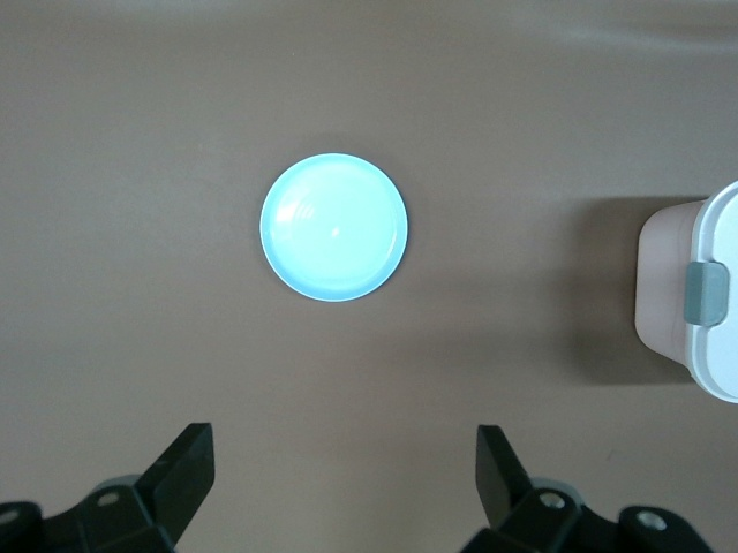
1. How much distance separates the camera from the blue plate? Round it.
roughly 23 inches
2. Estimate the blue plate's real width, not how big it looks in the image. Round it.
roughly 7 inches
